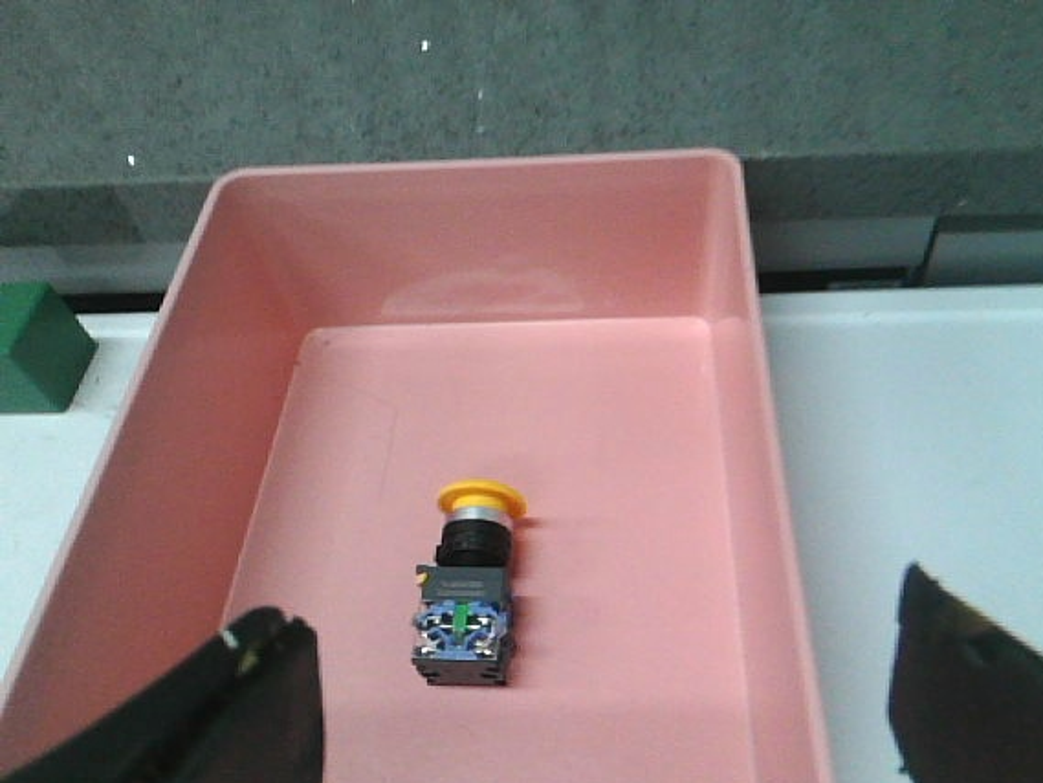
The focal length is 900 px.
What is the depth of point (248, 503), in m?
0.415
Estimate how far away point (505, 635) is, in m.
0.346
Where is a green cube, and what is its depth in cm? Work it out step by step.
Pixel: (46, 349)
Endpoints: (48, 285), (48, 411)
Apparent size = 411 − 285 = 126 px
True size ≈ 6.4 cm
Distance = focal length × true size ÷ apparent size = 900 × 6.4 ÷ 126 = 45.7 cm
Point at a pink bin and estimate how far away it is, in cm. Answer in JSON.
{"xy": [380, 334], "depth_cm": 48.1}
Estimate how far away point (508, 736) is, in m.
0.347
